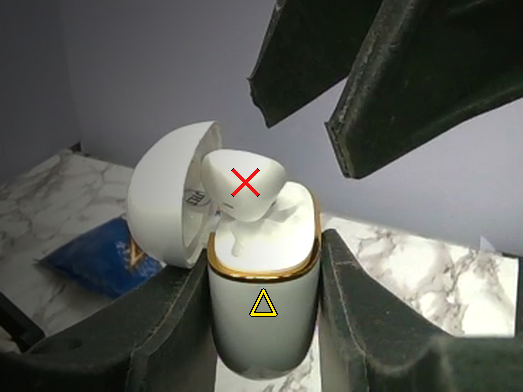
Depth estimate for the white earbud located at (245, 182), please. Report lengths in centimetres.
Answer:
By my estimate, the white earbud located at (245, 182) is 11 cm from the camera.
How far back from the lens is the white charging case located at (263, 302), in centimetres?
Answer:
The white charging case located at (263, 302) is at a depth of 10 cm.
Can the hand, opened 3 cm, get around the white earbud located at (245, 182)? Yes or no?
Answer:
Yes
